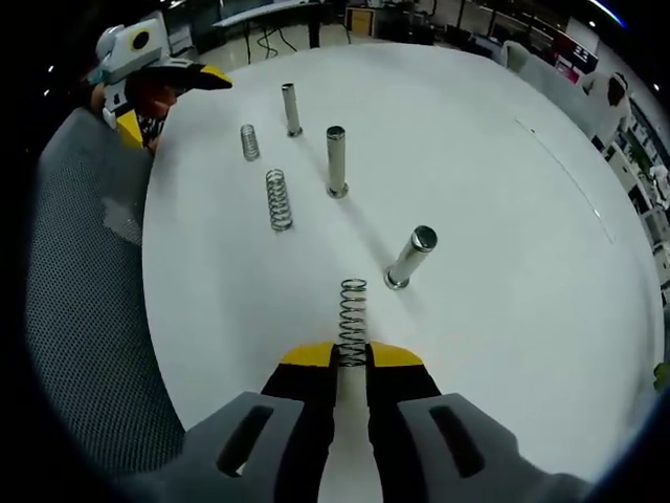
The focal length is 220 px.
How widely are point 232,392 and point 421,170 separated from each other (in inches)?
9.09

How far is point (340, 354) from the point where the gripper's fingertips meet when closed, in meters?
0.007

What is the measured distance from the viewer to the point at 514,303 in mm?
130

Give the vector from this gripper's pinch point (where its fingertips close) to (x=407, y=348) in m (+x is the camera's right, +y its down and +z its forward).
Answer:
(0.035, -0.001, -0.004)

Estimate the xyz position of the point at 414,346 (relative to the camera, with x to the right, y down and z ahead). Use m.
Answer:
(0.043, 0.060, 0.122)

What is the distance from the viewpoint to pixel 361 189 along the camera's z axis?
174 mm

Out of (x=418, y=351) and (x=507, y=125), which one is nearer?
(x=418, y=351)

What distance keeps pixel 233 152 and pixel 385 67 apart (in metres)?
0.342

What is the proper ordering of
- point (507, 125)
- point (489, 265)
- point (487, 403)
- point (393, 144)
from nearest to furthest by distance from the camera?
point (487, 403) < point (489, 265) < point (393, 144) < point (507, 125)

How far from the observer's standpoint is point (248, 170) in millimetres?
188

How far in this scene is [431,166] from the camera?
0.189m

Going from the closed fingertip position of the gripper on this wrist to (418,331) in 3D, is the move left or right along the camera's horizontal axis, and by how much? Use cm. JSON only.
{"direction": "right", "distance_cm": 4.3}

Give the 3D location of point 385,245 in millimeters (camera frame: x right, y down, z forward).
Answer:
(30, -2, 152)

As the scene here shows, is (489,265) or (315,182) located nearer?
(489,265)

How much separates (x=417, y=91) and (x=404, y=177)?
21.4 cm

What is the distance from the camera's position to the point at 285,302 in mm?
135

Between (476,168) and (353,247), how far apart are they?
0.535ft

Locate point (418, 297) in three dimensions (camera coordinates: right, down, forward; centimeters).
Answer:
(4.9, 3.1, 13.5)

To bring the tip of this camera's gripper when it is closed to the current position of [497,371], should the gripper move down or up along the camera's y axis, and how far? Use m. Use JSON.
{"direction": "down", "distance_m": 0.024}

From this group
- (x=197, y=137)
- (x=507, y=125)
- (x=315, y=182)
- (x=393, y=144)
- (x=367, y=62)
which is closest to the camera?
(x=315, y=182)

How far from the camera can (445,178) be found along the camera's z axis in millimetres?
182

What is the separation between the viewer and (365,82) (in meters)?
0.279

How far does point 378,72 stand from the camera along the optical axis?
30.3cm

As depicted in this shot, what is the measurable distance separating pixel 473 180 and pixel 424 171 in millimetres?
54

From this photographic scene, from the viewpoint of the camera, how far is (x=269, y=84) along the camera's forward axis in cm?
28.7

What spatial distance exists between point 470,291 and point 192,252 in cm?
21.6

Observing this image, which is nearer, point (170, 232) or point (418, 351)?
point (418, 351)
